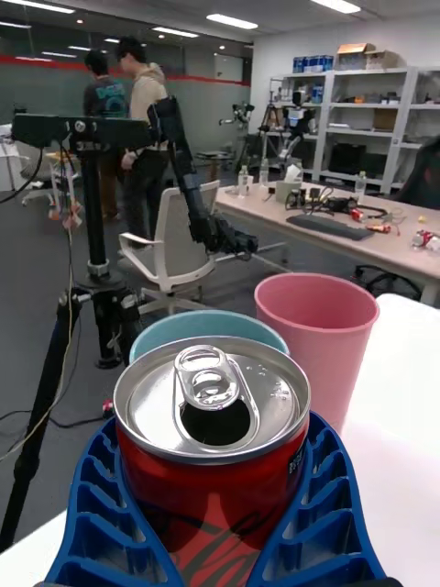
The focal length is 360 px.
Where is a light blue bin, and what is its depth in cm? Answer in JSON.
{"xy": [201, 323], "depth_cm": 44.3}
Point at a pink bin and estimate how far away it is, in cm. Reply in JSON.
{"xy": [309, 304], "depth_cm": 56.6}
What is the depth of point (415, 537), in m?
0.416
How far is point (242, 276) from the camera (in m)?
3.082
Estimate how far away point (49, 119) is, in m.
0.581
